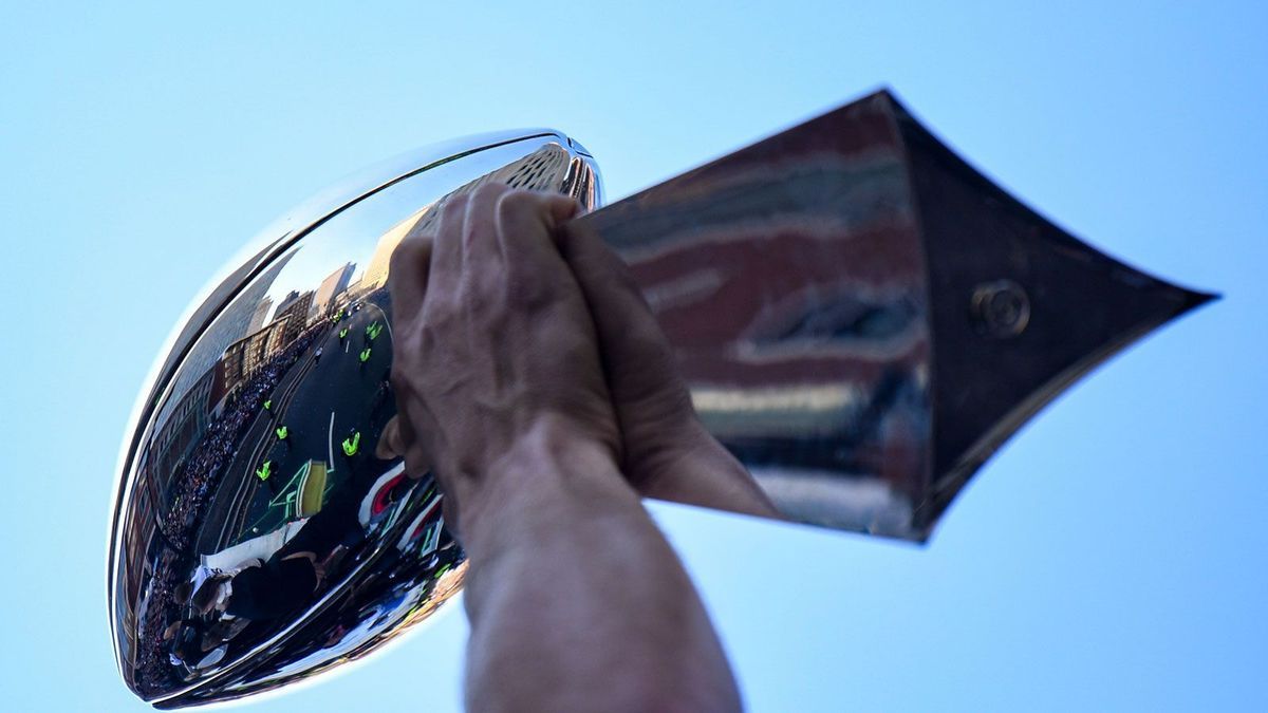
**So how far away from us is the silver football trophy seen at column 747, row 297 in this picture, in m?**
I'd estimate 0.81 m.

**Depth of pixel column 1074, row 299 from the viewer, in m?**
About 0.73 m.

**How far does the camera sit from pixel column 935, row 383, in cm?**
73 cm.

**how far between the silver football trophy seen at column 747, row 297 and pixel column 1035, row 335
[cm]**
It's about 13 cm.

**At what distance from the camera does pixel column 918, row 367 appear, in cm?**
I'd estimate 74 cm.

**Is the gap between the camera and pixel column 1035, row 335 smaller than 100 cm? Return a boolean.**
True

